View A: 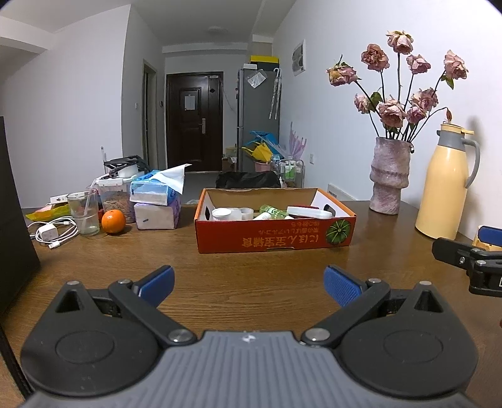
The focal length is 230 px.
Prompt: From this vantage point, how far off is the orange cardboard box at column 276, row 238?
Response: 446 mm

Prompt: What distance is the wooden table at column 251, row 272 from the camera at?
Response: 389 mm

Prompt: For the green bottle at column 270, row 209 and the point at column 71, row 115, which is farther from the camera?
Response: the point at column 71, row 115

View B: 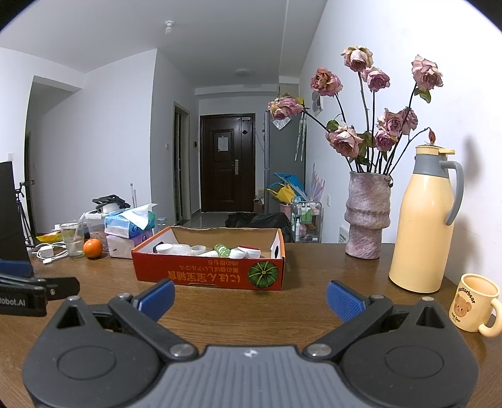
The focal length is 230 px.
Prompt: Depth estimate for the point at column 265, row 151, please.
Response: 3010 mm

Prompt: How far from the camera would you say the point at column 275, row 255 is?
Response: 569 mm

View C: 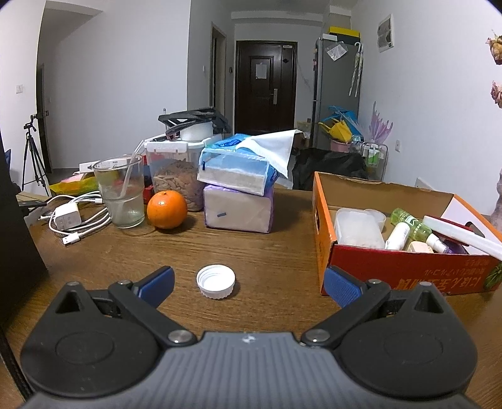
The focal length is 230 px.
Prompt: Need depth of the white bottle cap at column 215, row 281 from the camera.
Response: 236 mm

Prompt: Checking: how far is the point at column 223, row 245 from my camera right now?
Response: 319 mm

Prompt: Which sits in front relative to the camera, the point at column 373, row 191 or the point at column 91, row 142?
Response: the point at column 373, row 191

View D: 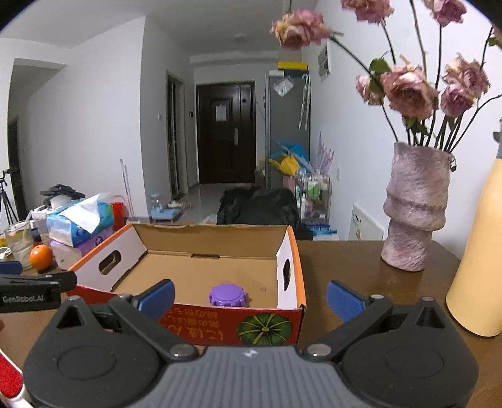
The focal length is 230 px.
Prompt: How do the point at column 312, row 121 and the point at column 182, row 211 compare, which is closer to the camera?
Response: the point at column 312, row 121

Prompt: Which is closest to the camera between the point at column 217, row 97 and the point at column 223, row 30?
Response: the point at column 223, row 30

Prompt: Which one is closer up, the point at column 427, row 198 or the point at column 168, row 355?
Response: the point at column 168, row 355

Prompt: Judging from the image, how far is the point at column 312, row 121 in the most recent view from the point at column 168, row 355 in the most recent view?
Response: 2803 mm

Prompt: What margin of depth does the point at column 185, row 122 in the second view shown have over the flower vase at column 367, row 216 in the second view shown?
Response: 3328 mm

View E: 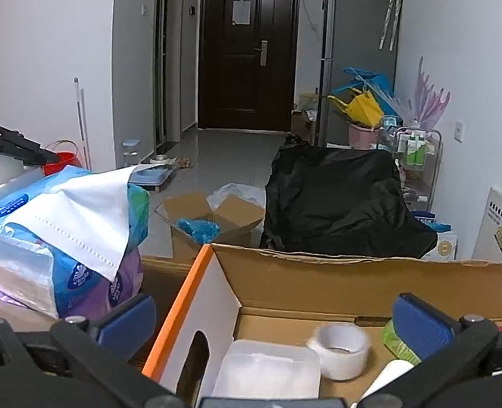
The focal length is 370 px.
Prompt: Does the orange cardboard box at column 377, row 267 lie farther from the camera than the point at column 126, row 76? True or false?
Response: false

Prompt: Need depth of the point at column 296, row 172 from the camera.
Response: 1312 mm

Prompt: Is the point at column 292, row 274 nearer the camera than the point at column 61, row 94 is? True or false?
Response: true

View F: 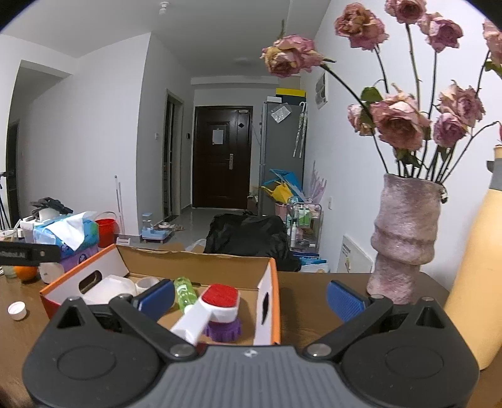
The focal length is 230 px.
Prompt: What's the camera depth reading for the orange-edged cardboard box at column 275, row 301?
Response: 275 mm

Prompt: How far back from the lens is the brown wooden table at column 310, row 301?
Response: 399 mm

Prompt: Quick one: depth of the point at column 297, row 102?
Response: 2632 mm

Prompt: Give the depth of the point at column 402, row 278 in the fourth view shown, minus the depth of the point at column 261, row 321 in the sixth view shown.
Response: 60 mm

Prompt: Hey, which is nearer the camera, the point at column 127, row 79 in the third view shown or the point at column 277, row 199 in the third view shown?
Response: the point at column 277, row 199 in the third view shown

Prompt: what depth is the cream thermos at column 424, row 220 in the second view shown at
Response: 372 mm

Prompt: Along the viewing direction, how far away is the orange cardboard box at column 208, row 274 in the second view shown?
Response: 452 mm

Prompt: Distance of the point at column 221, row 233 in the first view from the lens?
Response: 431 mm

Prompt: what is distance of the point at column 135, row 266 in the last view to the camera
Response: 434 mm

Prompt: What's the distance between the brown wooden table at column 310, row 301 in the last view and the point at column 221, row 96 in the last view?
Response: 4644 mm

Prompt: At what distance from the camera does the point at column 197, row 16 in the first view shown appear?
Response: 2515 mm

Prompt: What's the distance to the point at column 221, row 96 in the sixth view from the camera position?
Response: 4098 mm

